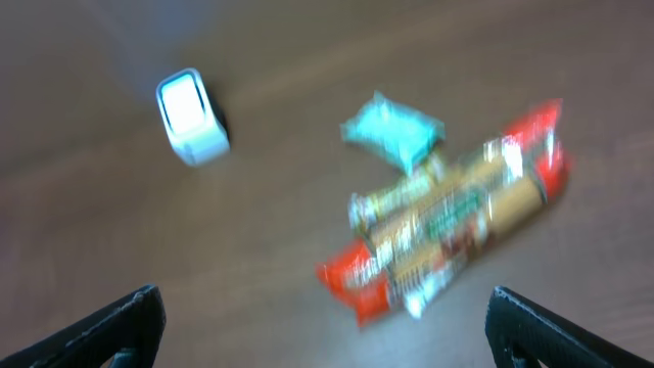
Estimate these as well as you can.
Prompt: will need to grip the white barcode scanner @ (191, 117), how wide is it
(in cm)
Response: 9.7 cm.

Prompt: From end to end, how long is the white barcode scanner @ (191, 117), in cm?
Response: 16.6 cm.

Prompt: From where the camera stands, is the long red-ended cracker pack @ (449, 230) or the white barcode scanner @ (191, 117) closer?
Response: The long red-ended cracker pack.

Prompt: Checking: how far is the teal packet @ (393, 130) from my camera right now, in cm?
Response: 48.0 cm.

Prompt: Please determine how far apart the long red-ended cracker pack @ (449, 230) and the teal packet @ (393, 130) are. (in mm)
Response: 189 mm.

